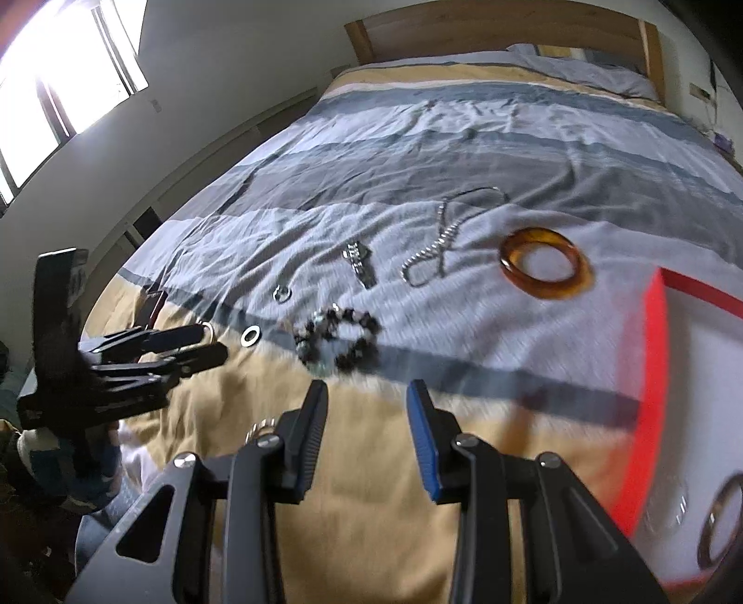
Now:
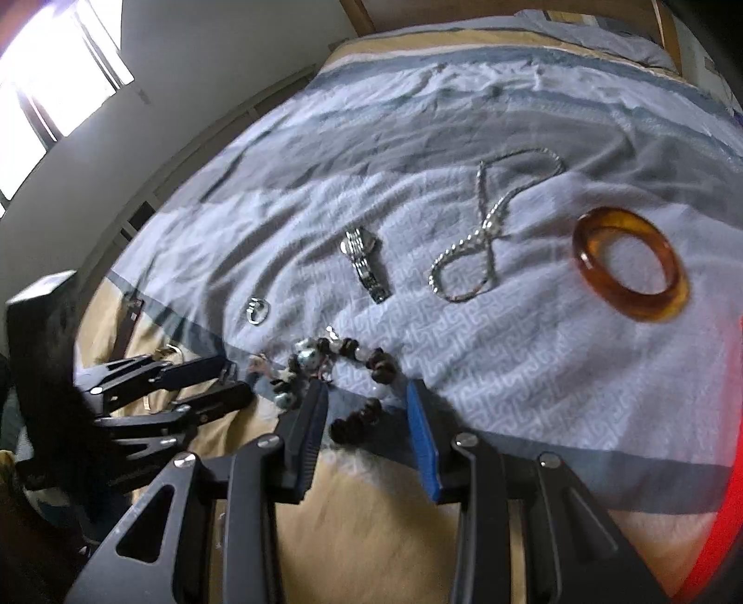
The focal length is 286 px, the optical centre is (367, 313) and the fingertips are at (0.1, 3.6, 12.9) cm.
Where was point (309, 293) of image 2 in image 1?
[321, 283]
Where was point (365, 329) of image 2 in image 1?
[359, 303]
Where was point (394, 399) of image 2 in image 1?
[375, 339]
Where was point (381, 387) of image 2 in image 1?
[367, 334]
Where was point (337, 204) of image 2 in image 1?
[340, 224]
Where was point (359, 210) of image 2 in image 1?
[356, 229]
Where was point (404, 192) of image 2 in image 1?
[389, 218]
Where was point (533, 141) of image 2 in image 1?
[488, 180]
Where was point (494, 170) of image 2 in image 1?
[453, 204]
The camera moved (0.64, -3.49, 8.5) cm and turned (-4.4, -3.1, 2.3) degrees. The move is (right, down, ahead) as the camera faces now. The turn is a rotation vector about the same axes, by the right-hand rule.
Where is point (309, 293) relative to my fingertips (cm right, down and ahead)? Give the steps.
In image 1: (321, 283)
Lens distortion: small
Corrected for the turn = (321, 283) rotated by (4.4, 3.1, -2.3) degrees = (335, 262)
Parallax in y = 262 − 293 = -31 px
Pixels from centre = 262 − 313 = -51 px
Depth = (focal length × move down − pixels from centre × move ahead) ÷ parallax = (286 × (-3.49) − (-51) × 8.5) ÷ (-31) = (-998.14 − (-433.5)) ÷ (-31) = -564.64 ÷ (-31) = 18.2 cm
Right of the camera = (x − centre x) × depth ÷ focal length = (309 − 367) × 18.2 ÷ 286 = -3.7 cm
Down from the camera = (y − centre y) × depth ÷ focal length = (293 − 313) × 18.2 ÷ 286 = -1.3 cm
Offset = (right, down, depth) − fingertips = (-3.7, -1.3, 18.2) − (0.1, 3.6, 12.9) = (-3.8, -4.9, 5.3) cm
Is that point where the fingertips would close? no
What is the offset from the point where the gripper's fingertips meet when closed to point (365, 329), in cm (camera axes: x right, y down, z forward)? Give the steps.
In image 1: (359, 303)
Lens distortion: small
Corrected for the turn = (359, 303) rotated by (4.4, 3.1, -2.3) degrees = (374, 281)
Parallax in y = 281 − 329 = -48 px
Pixels from centre = 281 − 313 = -32 px
Depth = (focal length × move down − pixels from centre × move ahead) ÷ parallax = (286 × (-3.49) − (-32) × 8.5) ÷ (-48) = (-998.14 − (-272)) ÷ (-48) = -726.14 ÷ (-48) = 15.1 cm
Right of the camera = (x − centre x) × depth ÷ focal length = (365 − 367) × 15.1 ÷ 286 = -0.1 cm
Down from the camera = (y − centre y) × depth ÷ focal length = (329 − 313) × 15.1 ÷ 286 = 0.8 cm
Offset = (right, down, depth) − fingertips = (-0.1, 0.8, 15.1) − (0.1, 3.6, 12.9) = (-0.2, -2.8, 2.2) cm
Is that point where the fingertips would close? no
